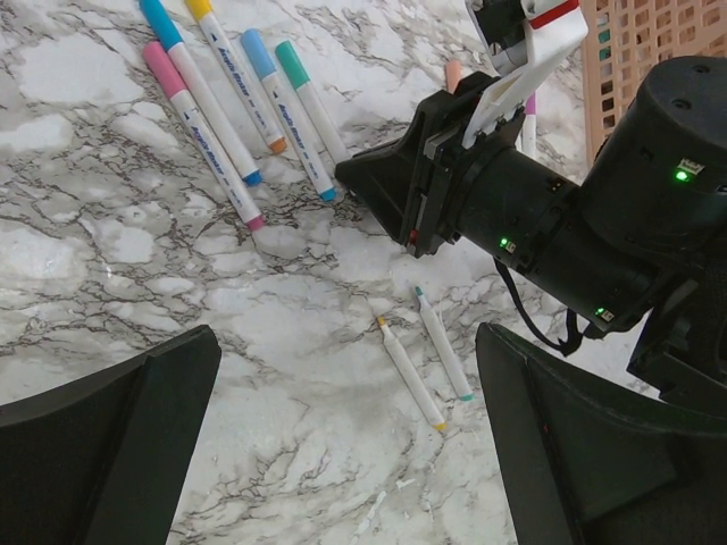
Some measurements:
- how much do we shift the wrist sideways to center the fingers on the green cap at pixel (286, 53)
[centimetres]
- Maybe 4.7 centimetres left.
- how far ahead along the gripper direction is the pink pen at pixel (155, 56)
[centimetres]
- Close to 18.7 centimetres.
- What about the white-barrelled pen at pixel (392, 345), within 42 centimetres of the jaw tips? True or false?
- True
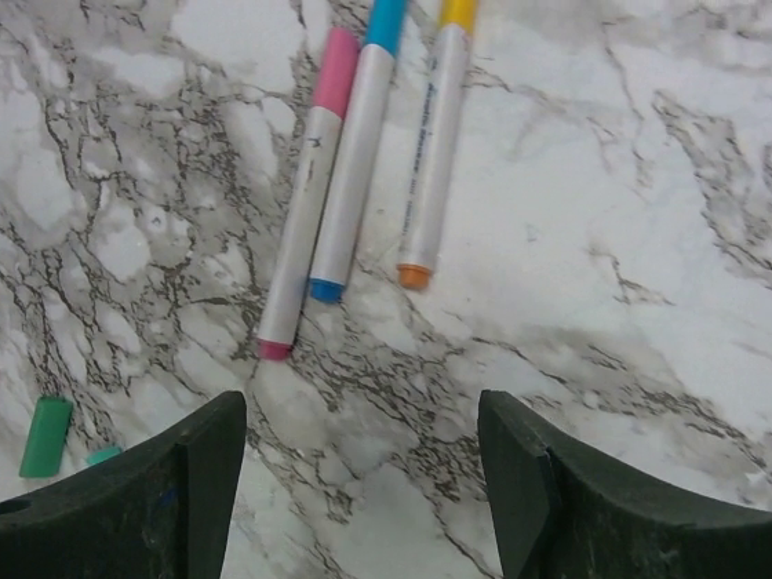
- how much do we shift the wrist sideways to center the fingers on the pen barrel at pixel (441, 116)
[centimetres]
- Maybe 2.7 centimetres right.
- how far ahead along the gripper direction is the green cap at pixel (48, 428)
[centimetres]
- Close to 2.6 centimetres.
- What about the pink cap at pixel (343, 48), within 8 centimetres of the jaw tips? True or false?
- False
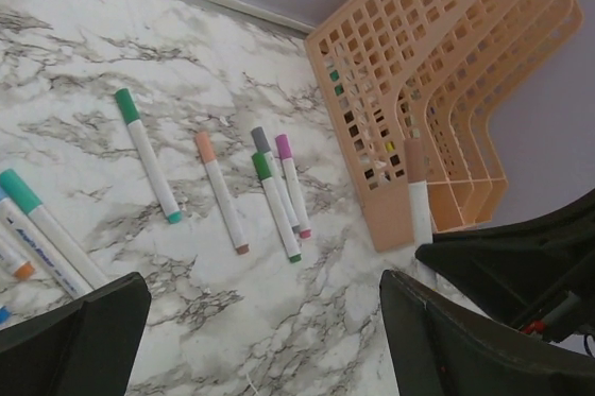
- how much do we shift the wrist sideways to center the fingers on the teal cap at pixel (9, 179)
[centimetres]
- Maybe 17.4 centimetres left.
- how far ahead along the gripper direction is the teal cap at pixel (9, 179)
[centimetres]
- Close to 12.0 centimetres.
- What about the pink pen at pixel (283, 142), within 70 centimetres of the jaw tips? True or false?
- True
